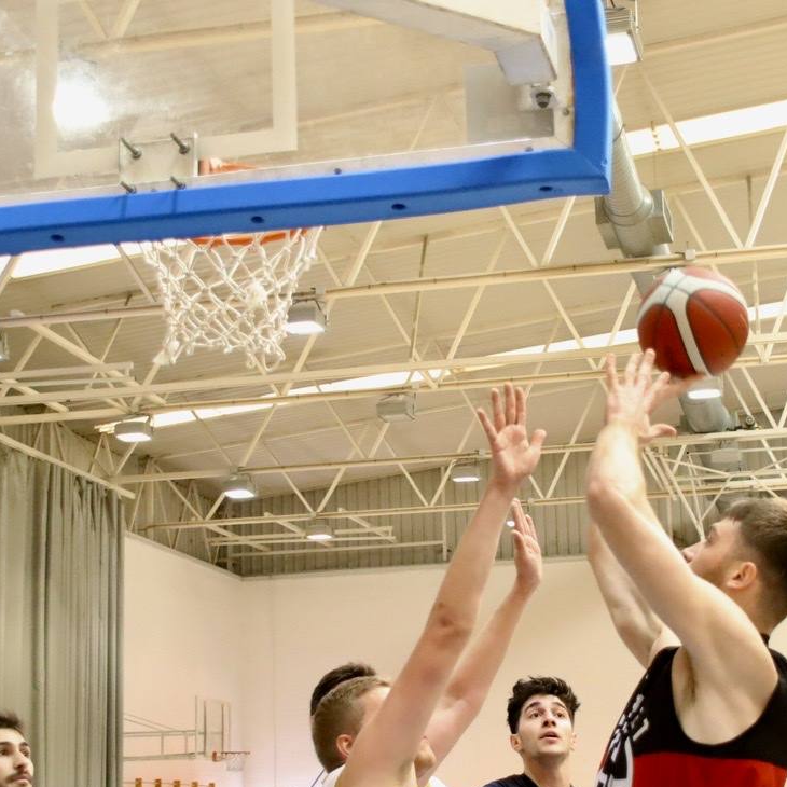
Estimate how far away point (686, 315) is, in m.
3.988
